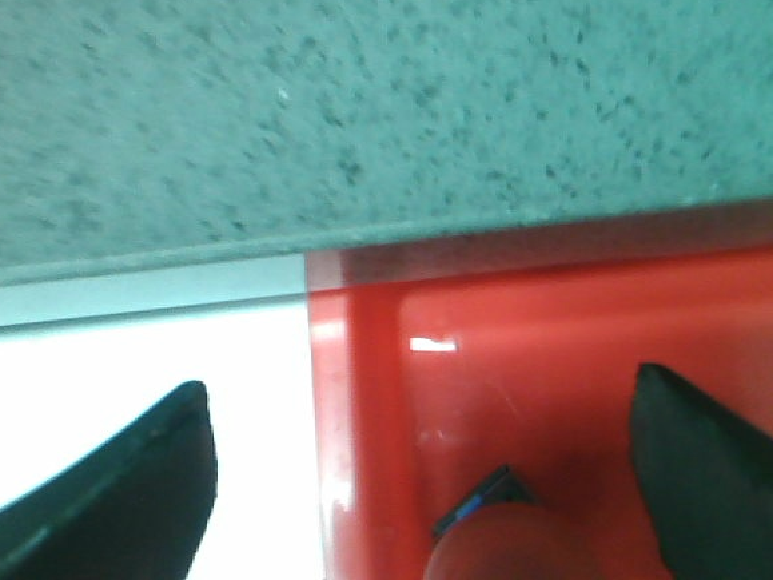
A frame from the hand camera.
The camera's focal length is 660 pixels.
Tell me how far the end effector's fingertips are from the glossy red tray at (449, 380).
3.9 in.
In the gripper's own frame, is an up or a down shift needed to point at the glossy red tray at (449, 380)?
Down.
